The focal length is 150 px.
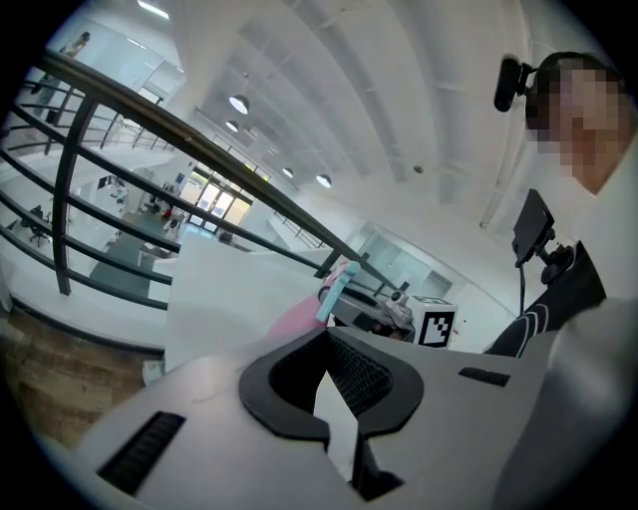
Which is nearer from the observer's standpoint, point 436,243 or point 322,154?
point 436,243

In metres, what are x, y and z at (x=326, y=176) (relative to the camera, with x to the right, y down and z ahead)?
(0.166, -2.439, 4.423)

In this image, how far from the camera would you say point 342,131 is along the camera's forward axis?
12.149ft

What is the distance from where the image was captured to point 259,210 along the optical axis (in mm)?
6476

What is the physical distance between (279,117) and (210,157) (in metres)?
5.934

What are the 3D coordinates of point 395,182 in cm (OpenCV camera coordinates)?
(245.7, -237.6, 443.2)

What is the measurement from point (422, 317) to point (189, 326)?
0.330 metres

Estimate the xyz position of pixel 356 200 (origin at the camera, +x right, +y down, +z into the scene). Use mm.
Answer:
(1262, -1923, 5153)

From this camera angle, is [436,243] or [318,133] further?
[318,133]

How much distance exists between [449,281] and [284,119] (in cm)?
812.1

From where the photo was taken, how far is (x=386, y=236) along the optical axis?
5710 mm

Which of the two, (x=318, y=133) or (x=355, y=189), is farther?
(x=355, y=189)

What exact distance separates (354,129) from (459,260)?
433.0cm

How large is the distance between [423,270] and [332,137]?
553.7 centimetres

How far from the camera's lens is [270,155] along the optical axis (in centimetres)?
584.6

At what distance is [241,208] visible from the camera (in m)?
6.315

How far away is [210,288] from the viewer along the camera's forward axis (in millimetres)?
280

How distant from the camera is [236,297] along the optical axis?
0.325 metres

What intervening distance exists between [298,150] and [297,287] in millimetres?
6926

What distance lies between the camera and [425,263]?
4856 mm

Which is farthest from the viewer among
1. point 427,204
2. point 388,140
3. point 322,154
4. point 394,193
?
point 322,154

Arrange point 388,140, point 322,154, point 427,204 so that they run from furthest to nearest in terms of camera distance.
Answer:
point 322,154 > point 427,204 > point 388,140

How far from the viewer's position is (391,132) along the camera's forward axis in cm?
285.7
